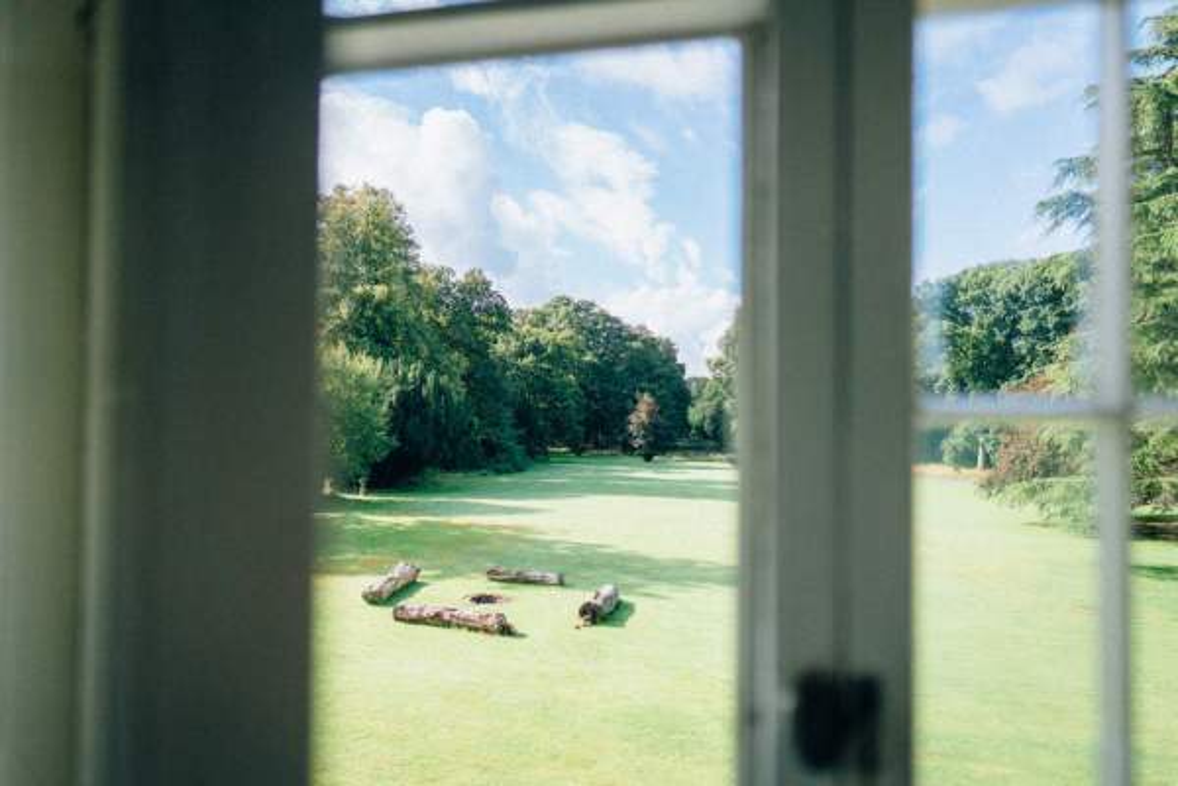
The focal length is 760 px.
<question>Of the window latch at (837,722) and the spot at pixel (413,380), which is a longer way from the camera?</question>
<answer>the spot at pixel (413,380)</answer>
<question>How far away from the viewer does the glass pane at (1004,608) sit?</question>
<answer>53.6 cm</answer>
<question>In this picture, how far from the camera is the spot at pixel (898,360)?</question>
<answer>49.1 cm</answer>
